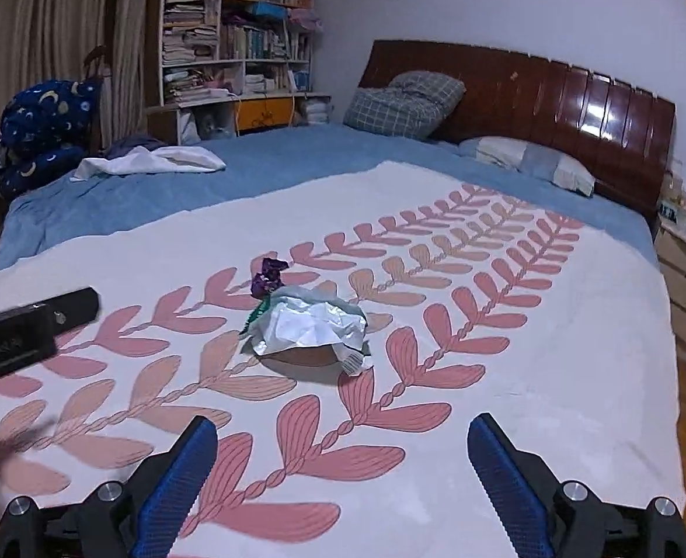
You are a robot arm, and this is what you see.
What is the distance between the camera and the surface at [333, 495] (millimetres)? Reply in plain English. The depth of the surface at [333, 495] is 195 millimetres.
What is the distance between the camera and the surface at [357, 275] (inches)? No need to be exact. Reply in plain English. The estimated depth of the surface at [357, 275] from the camera is 18 inches.
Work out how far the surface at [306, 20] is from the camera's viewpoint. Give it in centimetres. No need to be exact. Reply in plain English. The depth of the surface at [306, 20] is 199 centimetres.
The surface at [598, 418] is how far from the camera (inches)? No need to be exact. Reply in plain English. From the viewpoint of this photo, the surface at [598, 418] is 10 inches away.
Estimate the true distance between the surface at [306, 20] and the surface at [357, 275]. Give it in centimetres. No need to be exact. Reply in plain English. Between the surface at [306, 20] and the surface at [357, 275], the distance is 236 centimetres.
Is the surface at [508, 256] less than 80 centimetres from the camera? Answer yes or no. Yes.
